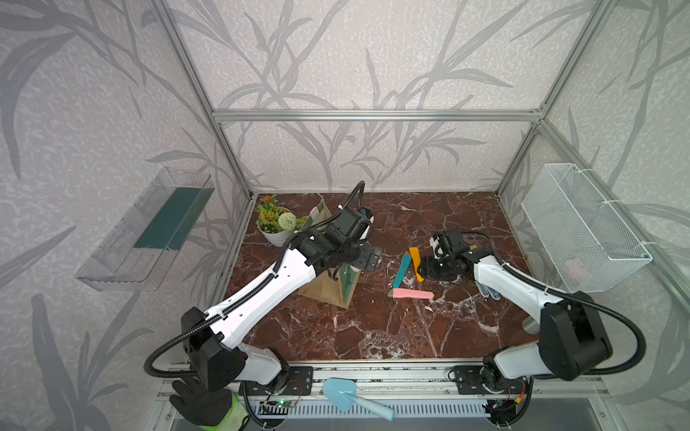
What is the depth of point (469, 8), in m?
0.741
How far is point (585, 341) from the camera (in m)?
0.454
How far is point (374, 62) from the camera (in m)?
0.845
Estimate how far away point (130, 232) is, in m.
0.650
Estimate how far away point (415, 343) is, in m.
0.819
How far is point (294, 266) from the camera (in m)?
0.470
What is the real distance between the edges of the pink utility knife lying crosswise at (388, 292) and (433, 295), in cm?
15.4
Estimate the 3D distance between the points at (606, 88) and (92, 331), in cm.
140.0
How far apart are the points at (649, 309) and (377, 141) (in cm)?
92.8
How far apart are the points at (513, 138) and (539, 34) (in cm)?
36.9
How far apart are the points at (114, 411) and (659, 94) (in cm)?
145.1
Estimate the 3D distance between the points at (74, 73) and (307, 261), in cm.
59.7
